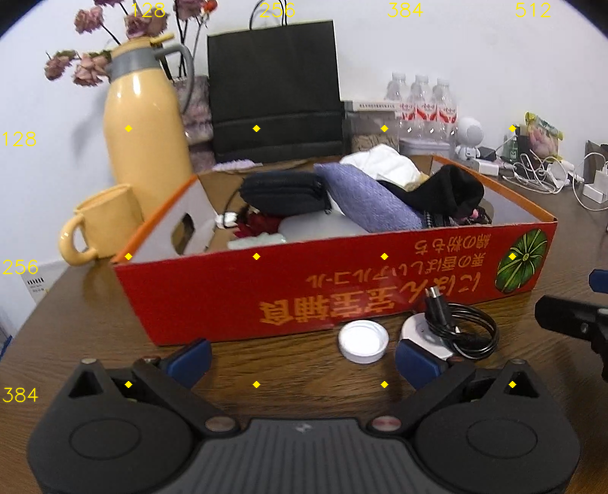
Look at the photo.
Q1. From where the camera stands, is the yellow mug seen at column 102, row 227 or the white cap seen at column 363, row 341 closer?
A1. white cap

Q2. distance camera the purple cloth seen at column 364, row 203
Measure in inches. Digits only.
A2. 8.1

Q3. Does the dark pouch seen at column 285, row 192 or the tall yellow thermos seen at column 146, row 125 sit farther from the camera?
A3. tall yellow thermos

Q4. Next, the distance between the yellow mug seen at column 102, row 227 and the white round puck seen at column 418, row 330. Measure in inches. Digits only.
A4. 14.8

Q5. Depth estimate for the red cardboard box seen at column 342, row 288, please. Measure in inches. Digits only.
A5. 6.5

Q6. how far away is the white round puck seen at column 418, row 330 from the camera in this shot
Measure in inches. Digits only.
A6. 6.6

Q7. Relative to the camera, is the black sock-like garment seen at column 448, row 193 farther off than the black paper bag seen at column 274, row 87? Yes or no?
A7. no

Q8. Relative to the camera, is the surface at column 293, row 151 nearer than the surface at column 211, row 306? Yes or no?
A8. no

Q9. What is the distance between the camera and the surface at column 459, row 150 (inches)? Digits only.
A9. 24.0

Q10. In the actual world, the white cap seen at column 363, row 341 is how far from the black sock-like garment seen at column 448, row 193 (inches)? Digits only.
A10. 4.4

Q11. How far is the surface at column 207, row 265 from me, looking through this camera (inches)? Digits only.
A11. 5.7

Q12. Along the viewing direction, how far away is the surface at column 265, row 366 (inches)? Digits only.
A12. 6.6

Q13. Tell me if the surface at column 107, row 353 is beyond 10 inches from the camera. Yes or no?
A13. no

